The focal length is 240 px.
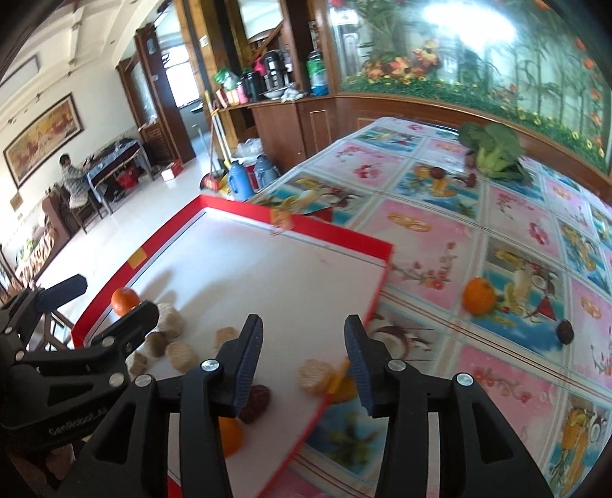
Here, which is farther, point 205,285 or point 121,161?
point 121,161

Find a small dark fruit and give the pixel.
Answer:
(564, 332)

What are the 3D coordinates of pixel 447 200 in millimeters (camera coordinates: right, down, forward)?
(196, -80, 271)

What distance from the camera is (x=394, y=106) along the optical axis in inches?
38.92

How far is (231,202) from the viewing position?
27.6 centimetres

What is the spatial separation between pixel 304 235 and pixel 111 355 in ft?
0.67

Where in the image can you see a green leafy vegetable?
[493,148]

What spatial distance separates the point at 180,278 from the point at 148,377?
183mm

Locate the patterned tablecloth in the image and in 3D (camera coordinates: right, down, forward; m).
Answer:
(439, 230), at (0.156, -0.033, 0.236)

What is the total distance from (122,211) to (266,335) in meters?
3.24

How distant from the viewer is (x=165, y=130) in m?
2.64

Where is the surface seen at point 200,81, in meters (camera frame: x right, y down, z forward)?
(-0.911, -1.573, 1.499)

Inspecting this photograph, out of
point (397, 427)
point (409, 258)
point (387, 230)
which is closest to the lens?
point (397, 427)

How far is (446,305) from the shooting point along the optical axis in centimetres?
17.5

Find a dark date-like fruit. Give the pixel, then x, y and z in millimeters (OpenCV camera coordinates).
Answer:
[256, 398], at (-30, 89, 129)

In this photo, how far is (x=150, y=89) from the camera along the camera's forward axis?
2.15 m

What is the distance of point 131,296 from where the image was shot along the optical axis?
0.623 ft

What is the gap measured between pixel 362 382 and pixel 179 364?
0.14m

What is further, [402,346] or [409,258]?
[409,258]

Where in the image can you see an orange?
(229, 437)

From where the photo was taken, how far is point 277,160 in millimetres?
1615

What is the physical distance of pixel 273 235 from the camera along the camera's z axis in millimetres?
256
